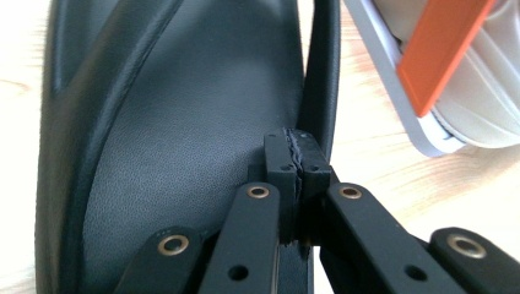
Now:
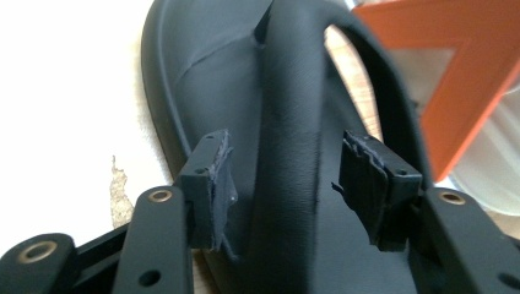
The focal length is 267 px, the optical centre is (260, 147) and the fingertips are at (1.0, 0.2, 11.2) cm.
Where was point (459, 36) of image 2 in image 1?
out of view
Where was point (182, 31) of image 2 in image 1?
out of view
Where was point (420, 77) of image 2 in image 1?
[402, 12]
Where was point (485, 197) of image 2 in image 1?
[463, 129]
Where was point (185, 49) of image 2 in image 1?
out of view
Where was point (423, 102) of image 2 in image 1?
[406, 37]
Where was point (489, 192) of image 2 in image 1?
[468, 123]
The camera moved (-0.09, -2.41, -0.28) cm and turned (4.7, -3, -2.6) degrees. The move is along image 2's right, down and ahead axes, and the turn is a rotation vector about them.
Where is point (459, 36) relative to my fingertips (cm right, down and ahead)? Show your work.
In image 1: out of view, so can't triangulate
Depth ≈ 14.9 cm
Right of the camera = (x - centre x) * depth / focal length = (459 - 260) * 14.9 / 267 = 11.1 cm
Down from the camera = (y - centre y) * depth / focal length = (36 - 147) * 14.9 / 267 = -6.2 cm
From the fingertips = (right, down, depth) - fingertips = (11.1, -6.2, 14.9) - (1.0, 0.2, 11.2) = (10.1, -6.4, 3.7) cm
Between the fingers? no
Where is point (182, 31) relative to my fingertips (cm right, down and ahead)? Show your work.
In image 1: out of view, so can't triangulate
Depth ≈ 14.5 cm
Right of the camera = (x - centre x) * depth / focal length = (182 - 260) * 14.5 / 267 = -4.2 cm
Down from the camera = (y - centre y) * depth / focal length = (31 - 147) * 14.5 / 267 = -6.3 cm
From the fingertips = (right, down, depth) - fingertips = (-4.2, -6.3, 14.5) - (1.0, 0.2, 11.2) = (-5.2, -6.5, 3.3) cm
Between the fingers? no
